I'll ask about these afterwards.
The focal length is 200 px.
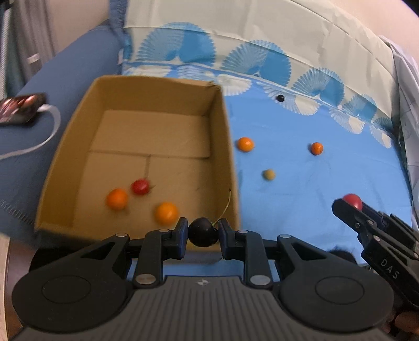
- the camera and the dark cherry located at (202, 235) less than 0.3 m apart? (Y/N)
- Y.
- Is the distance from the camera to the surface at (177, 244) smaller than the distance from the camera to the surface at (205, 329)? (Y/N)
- N.
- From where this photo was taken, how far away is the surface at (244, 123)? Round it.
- About 0.53 m.
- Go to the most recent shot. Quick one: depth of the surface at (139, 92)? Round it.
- About 0.40 m.
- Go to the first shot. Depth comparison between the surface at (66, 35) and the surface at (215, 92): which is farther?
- The surface at (66, 35).
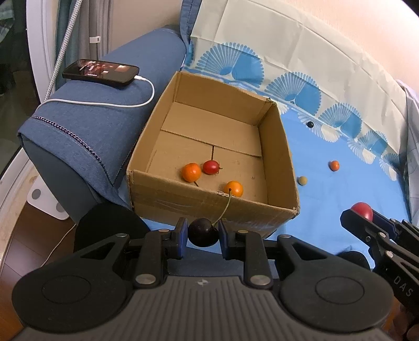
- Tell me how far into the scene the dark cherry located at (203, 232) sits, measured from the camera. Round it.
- About 0.13 m.
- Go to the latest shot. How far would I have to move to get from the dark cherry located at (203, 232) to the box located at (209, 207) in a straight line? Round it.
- About 0.17 m.
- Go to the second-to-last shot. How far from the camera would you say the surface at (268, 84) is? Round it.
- About 0.65 m.
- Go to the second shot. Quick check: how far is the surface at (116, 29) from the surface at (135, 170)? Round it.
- About 1.00 m.
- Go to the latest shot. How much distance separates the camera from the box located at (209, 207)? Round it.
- About 0.30 m.
